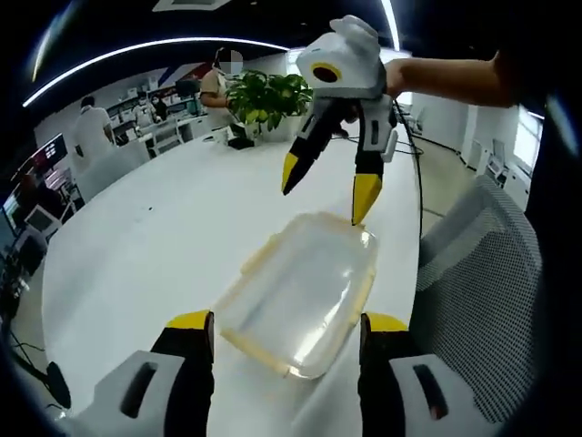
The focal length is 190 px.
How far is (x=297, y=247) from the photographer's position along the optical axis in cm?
29.5

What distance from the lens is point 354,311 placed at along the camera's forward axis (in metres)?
0.137

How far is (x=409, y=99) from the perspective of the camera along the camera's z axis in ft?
10.175

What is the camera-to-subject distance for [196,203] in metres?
0.412

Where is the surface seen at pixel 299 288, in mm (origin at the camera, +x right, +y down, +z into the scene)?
(15, 81, 240)

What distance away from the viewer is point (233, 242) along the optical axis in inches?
12.20

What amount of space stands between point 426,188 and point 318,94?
8.464ft

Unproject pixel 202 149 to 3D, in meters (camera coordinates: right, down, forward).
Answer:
(-0.396, -0.349, 0.781)

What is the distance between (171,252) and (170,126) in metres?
3.208

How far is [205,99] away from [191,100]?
3.209 metres

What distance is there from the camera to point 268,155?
0.625m

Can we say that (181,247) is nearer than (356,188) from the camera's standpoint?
No

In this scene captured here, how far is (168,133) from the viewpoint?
8.048 feet

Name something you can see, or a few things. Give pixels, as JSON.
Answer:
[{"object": "mesh chair", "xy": [478, 282]}, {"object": "clear container", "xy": [300, 291]}]

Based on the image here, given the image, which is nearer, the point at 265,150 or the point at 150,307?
the point at 150,307

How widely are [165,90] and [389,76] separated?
5684mm

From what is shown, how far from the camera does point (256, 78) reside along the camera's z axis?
59.5cm

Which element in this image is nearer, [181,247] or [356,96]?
[356,96]
